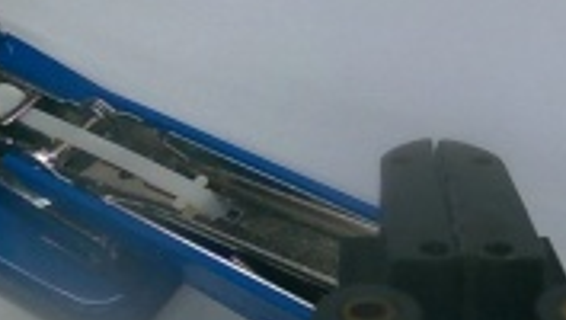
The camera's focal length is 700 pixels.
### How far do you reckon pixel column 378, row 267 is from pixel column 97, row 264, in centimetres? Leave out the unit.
8.2

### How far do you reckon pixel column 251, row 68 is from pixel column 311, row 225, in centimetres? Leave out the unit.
8.7

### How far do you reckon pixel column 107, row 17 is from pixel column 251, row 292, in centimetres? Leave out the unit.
12.8

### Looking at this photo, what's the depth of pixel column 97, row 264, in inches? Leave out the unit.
5.8

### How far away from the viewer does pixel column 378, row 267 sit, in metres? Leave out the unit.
0.082

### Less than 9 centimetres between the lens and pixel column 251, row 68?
no

